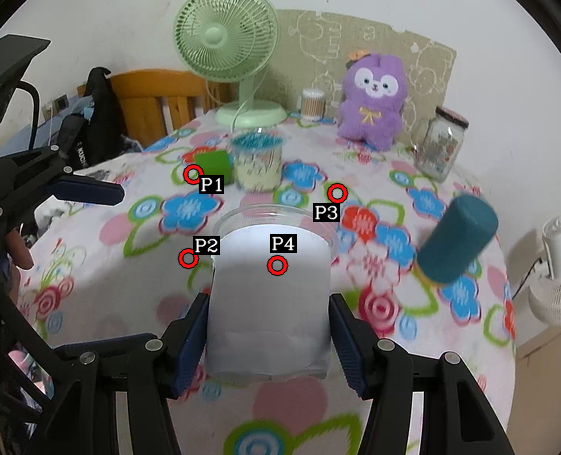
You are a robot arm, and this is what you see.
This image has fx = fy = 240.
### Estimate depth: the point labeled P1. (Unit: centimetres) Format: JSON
{"result_cm": 35.4}

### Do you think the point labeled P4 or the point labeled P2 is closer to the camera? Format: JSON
{"result": "point labeled P4"}

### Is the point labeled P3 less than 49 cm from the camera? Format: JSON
{"result": true}

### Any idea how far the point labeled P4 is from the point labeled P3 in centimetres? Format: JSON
{"result_cm": 25.8}

